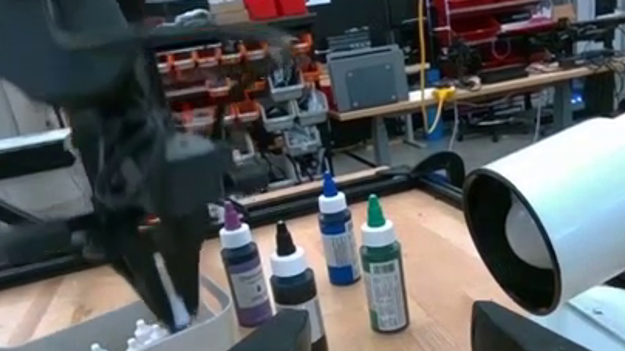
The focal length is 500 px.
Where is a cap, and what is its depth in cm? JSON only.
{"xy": [378, 229], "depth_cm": 40.8}
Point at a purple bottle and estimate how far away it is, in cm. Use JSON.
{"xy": [240, 252], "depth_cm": 45.9}
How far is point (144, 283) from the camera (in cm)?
33.4
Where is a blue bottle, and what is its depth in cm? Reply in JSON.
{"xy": [333, 207], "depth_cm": 50.5}
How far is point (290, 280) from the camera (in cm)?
37.8
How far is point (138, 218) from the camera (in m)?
0.314
